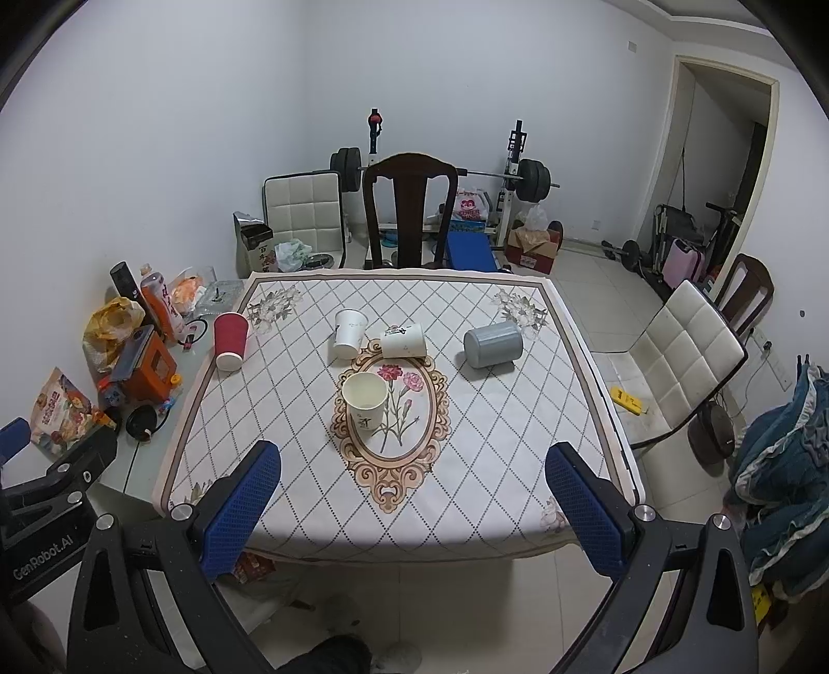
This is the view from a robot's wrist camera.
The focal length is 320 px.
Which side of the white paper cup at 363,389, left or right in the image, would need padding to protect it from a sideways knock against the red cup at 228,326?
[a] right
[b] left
b
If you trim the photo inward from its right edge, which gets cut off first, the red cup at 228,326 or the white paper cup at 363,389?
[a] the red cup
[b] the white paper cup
b
